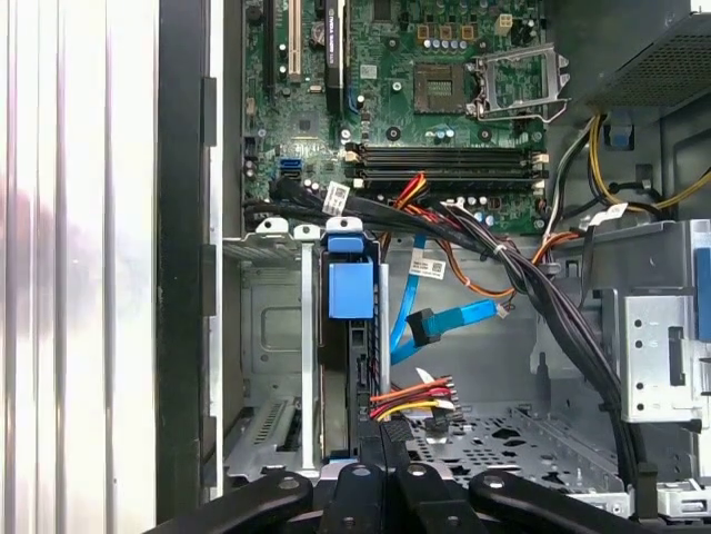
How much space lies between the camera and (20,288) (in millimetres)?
358

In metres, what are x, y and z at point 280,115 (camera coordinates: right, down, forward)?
(-0.058, -0.125, 0.350)

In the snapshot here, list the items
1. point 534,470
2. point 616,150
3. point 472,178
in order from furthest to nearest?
point 616,150 > point 472,178 > point 534,470

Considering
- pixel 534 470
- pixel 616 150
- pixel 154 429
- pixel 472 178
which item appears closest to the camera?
pixel 154 429

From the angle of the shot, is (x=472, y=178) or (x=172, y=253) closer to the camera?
(x=172, y=253)

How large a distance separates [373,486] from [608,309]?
9.39 inches

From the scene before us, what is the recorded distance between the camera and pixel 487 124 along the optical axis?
1.176 ft

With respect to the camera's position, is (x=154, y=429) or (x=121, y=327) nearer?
(x=154, y=429)

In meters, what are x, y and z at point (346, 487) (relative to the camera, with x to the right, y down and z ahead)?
(-0.002, 0.052, 0.106)

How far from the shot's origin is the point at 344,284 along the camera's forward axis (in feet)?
0.687

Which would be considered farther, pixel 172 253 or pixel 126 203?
pixel 126 203

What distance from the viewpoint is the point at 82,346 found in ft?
1.175

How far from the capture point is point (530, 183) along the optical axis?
336 mm

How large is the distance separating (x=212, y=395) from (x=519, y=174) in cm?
28.2

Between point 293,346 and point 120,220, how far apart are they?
0.580ft

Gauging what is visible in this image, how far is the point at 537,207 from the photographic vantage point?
0.354 m

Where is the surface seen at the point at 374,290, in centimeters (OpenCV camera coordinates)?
(1.1, 0.9, 21.5)

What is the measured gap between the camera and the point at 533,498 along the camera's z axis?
0.102m

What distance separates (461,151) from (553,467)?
9.15 inches

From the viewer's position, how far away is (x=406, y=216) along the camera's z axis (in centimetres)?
28.1

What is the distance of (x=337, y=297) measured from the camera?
0.685 feet

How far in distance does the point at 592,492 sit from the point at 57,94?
18.61 inches

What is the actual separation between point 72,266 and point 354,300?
0.277 m
